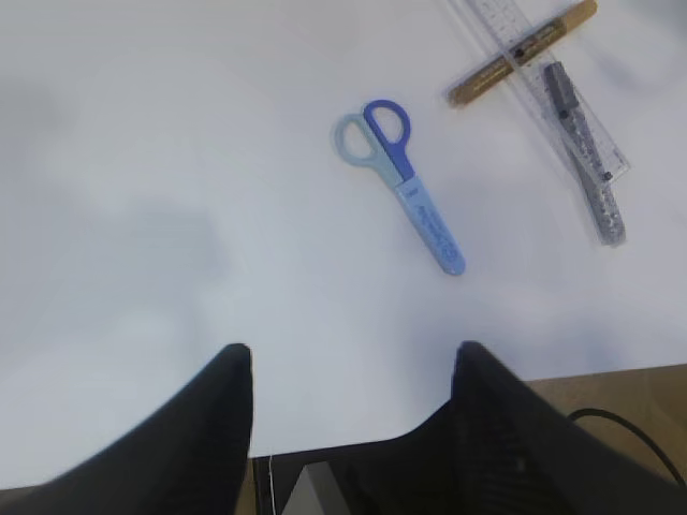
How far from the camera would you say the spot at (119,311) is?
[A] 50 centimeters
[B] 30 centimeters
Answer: [B]
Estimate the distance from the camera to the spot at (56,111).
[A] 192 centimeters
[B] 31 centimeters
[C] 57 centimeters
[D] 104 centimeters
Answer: [B]
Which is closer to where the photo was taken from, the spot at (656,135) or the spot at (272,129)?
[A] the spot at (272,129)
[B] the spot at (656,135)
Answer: [A]
